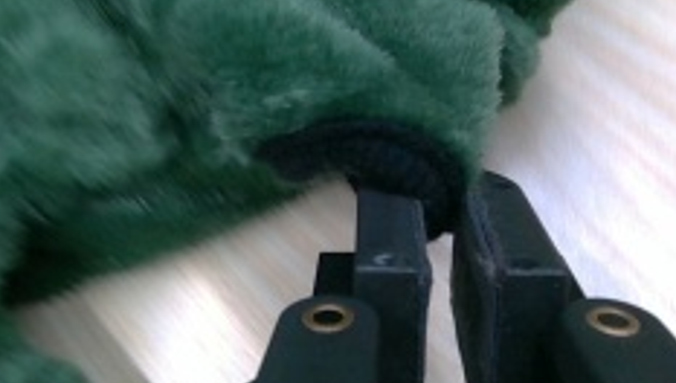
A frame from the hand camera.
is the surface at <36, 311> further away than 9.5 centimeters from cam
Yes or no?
yes
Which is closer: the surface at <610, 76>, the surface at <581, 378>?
the surface at <581, 378>
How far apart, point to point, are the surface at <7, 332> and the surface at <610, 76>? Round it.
15 centimeters
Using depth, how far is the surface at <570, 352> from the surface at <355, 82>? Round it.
5 centimeters
